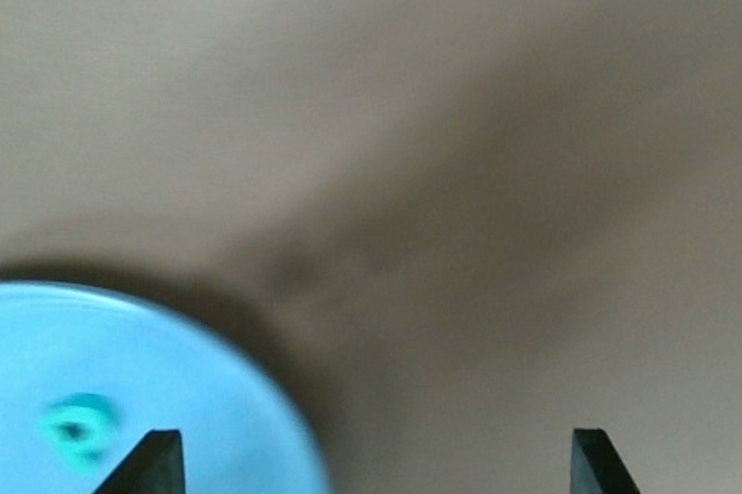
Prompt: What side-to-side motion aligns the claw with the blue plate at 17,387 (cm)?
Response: Left by 14.4 cm.

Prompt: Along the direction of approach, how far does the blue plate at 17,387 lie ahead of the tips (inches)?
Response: 3.3 in.

